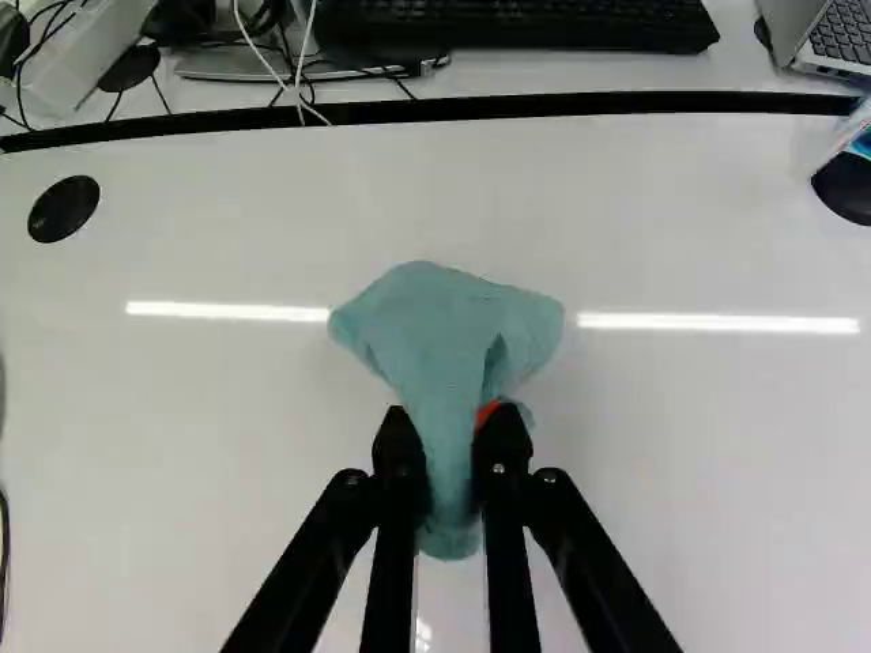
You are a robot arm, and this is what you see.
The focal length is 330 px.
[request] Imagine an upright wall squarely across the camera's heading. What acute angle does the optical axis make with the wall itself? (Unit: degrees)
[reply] 21
